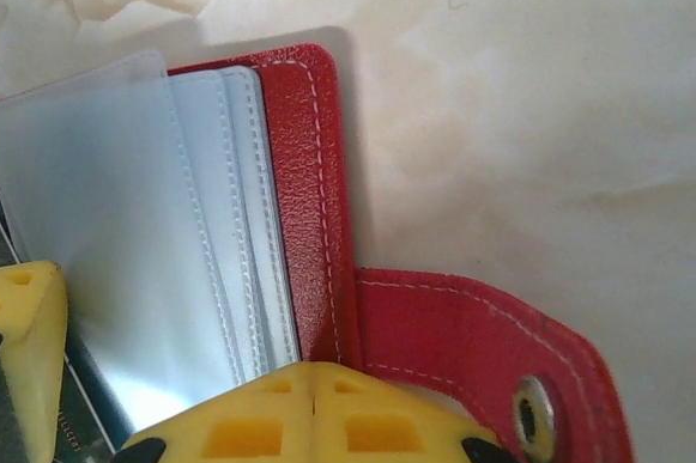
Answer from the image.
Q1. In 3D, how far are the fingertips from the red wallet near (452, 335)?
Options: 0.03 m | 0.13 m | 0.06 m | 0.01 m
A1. 0.03 m

